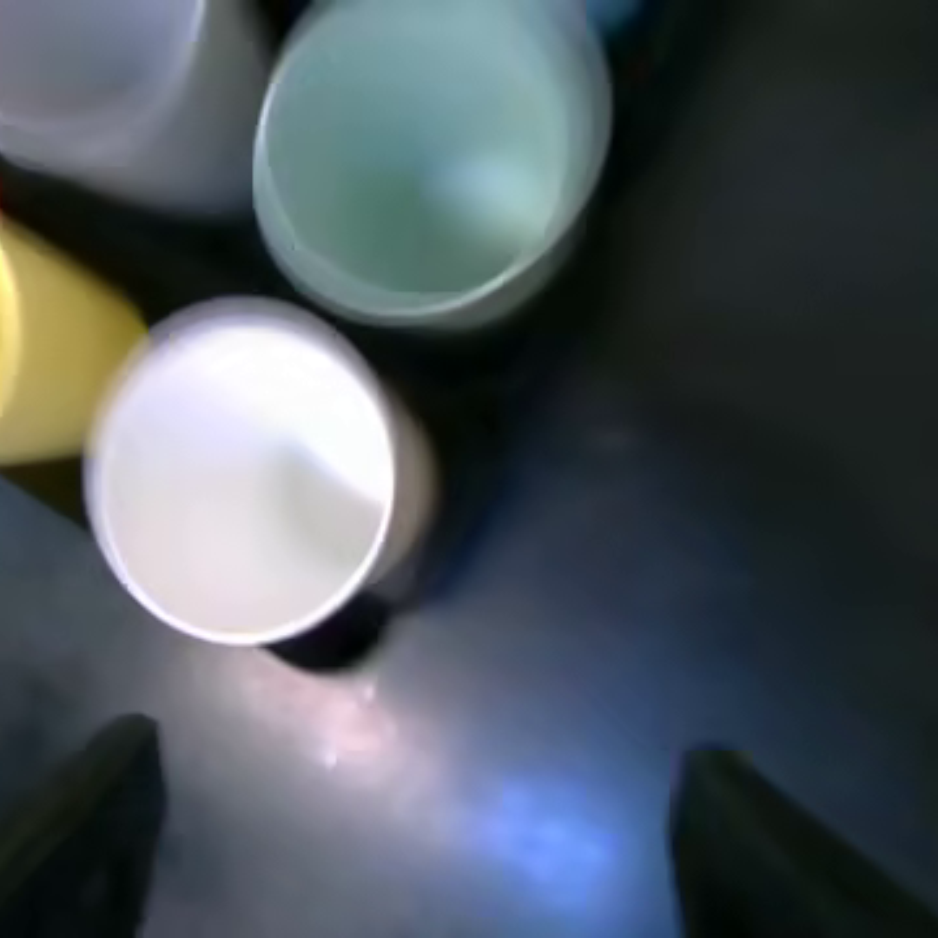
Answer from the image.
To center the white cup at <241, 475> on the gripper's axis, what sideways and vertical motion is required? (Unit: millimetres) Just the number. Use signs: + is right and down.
-49, 29

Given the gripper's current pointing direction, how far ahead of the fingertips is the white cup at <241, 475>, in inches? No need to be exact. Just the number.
5

